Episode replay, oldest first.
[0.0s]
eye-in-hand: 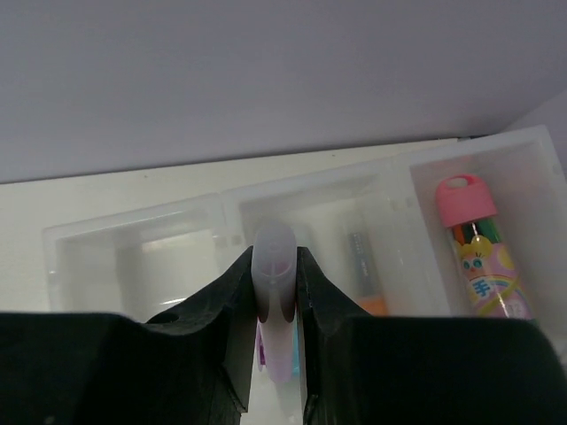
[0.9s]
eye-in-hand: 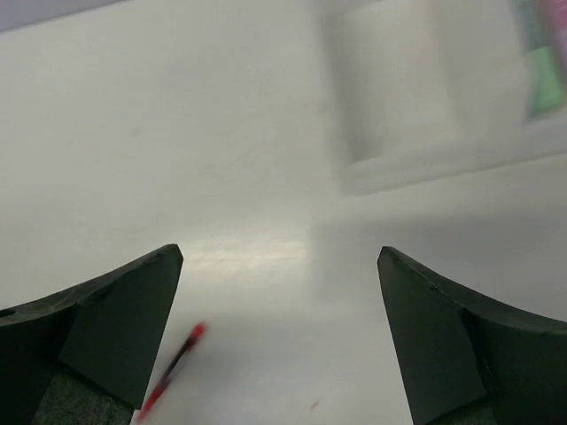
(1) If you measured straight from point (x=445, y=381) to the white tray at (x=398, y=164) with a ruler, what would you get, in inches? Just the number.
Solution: 9.1
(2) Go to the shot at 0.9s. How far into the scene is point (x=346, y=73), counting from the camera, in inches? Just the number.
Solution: 12.3
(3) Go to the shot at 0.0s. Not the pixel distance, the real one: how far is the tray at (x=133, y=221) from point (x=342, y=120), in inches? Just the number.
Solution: 6.6
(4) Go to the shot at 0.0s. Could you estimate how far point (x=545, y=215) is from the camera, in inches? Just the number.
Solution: 10.0
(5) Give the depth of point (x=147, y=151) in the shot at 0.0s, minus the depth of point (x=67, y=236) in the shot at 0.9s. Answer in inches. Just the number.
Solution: -3.4
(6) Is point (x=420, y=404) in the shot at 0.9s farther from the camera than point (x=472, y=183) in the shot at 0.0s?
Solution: No.
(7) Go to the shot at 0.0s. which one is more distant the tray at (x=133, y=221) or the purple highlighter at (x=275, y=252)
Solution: tray
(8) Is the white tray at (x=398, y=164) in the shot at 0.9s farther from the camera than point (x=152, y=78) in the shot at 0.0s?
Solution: Yes.
